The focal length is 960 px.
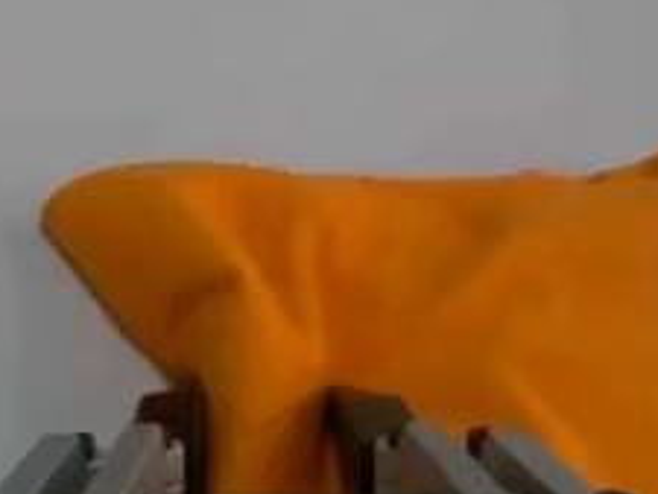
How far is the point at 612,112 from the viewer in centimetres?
41.4

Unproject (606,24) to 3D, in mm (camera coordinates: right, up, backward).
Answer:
(130, 105, -464)

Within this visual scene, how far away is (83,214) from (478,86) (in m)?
0.18

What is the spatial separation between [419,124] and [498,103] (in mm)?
49

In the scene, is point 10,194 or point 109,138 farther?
point 109,138

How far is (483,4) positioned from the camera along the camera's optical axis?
41.7 centimetres

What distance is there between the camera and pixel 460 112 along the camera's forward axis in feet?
1.17

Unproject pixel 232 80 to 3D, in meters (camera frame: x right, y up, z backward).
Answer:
(-0.031, 0.053, -0.304)

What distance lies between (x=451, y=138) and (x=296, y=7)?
73mm

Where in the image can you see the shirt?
(565, 325)

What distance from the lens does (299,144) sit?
0.987 ft

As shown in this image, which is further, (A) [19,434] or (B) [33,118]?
(B) [33,118]

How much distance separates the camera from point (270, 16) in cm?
33.7

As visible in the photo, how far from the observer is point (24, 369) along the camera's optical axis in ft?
0.68

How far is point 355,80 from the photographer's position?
0.34m

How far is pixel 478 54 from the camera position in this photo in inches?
15.38

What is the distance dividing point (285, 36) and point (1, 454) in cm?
18.9
